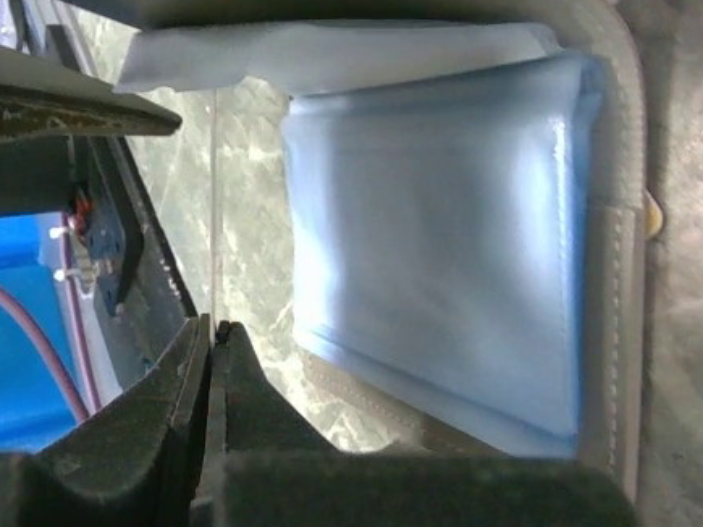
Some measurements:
From the camera's point of view, which is nearer: the point at [564, 514] or the point at [225, 236]? The point at [564, 514].
the depth at the point at [149, 451] in mm? 76 millimetres.
I wonder if the point at [270, 409] is further away from the camera than the point at [524, 131]. No.
What distance is the point at [120, 280] from the camera at in mm? 356 millimetres.
Check whether the distance from the camera to the point at [304, 288] is below 280 millimetres. Yes.
Estimate the real-world distance between the point at [149, 451] and the point at [270, 409]. Use mm. 21 millimetres.
how far apart the point at [225, 236] and the point at [304, 288]
Use mm. 72 millimetres.
